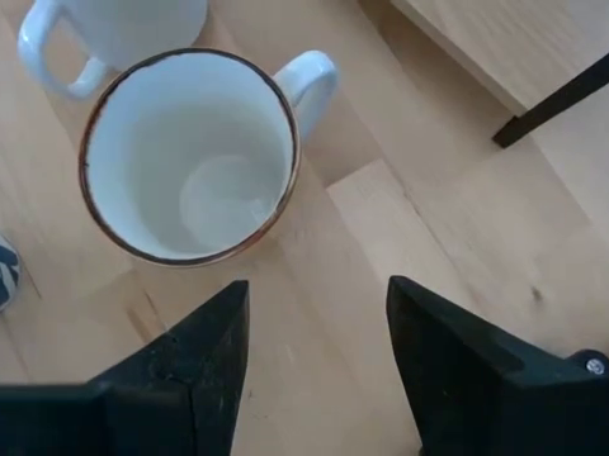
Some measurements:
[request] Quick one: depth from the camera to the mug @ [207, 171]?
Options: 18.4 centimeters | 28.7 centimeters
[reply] 28.7 centimeters
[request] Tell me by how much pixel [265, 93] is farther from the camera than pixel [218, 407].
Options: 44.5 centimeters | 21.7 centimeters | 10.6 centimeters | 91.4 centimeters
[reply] 10.6 centimeters
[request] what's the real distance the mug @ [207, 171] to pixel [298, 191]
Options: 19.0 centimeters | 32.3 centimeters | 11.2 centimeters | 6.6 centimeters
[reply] 6.6 centimeters
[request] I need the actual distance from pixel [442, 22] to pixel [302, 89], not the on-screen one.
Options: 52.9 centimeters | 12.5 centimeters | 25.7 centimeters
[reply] 12.5 centimeters
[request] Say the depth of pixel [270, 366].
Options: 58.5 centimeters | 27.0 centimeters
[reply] 27.0 centimeters
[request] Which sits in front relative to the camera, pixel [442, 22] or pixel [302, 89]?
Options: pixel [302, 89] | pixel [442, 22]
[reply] pixel [302, 89]
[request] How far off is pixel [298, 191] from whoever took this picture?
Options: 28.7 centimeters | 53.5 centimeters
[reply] 28.7 centimeters
